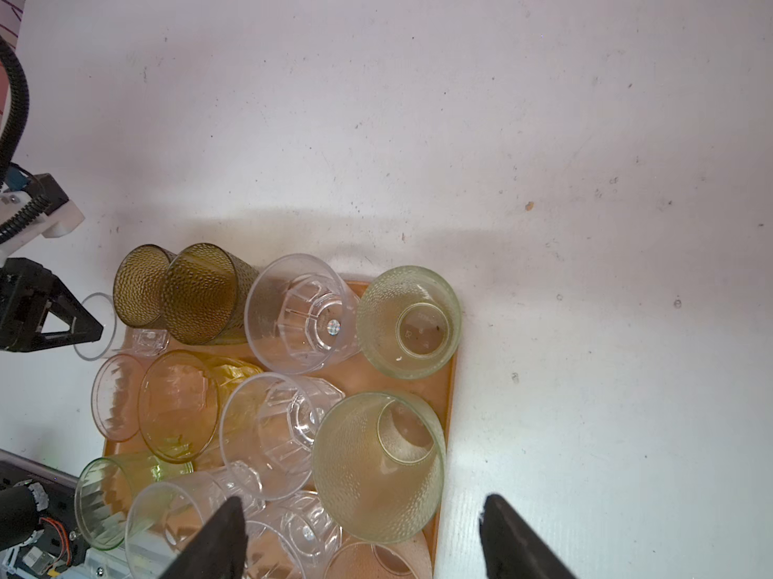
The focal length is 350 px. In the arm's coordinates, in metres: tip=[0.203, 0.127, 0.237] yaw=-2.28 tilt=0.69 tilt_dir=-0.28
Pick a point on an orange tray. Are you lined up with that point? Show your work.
Orange tray: at (432, 390)
Spot straight below the gripper: (438, 417)
Error right in the picture ~ -0.005 m
Error up in the picture ~ 0.021 m
Picture right, in the arm's axes = (cos(yaw), sin(yaw)) = (cos(-2.28), sin(-2.28)) = (-0.651, -0.759)
Picture up, in the arm's axes = (-sin(yaw), cos(yaw)) = (0.759, -0.651)
Move = error right * picture right + error up * picture up = -0.005 * (-0.651, -0.759) + 0.021 * (0.759, -0.651) = (0.019, -0.010) m
Target = tip + move = (0.203, 0.127) + (0.019, -0.010) = (0.222, 0.117) m
Length of the move = sqrt(0.019**2 + (-0.010)**2) = 0.021 m
Lined up (within 0.02 m)? 0.021 >= 0.02, so no
